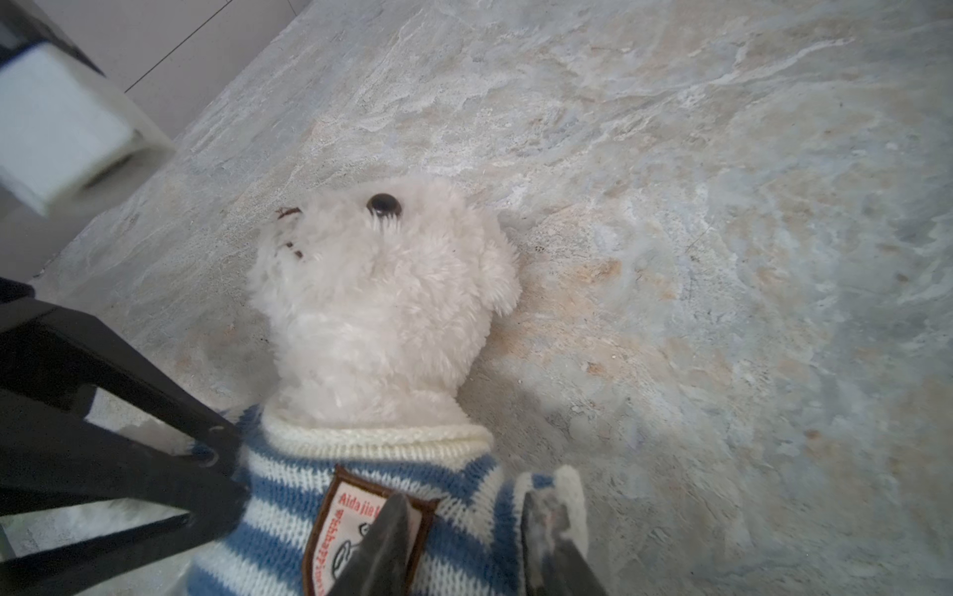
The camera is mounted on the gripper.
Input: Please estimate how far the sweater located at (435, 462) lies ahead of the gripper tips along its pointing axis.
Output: about 1.6 cm
